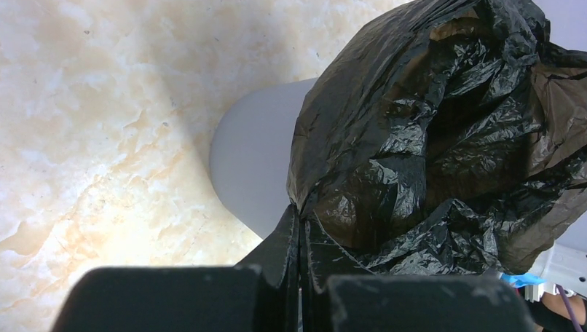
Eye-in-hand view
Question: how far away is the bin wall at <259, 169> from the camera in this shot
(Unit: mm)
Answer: I'd estimate 314 mm.

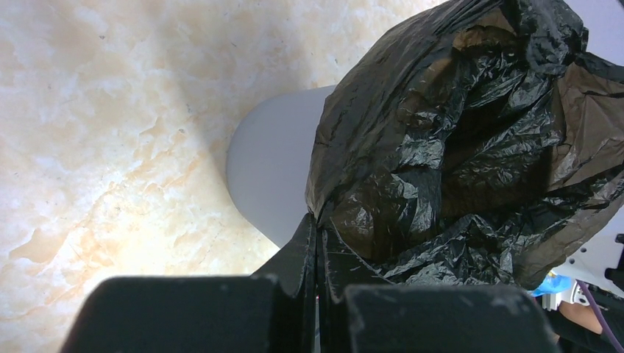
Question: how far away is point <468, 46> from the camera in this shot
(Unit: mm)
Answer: I'd estimate 157 mm.

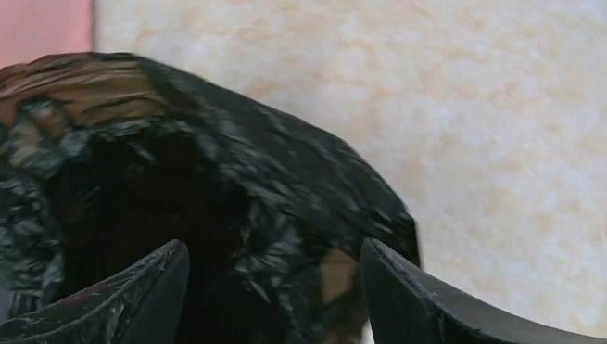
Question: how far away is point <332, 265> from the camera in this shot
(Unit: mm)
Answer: I'd estimate 234 mm.

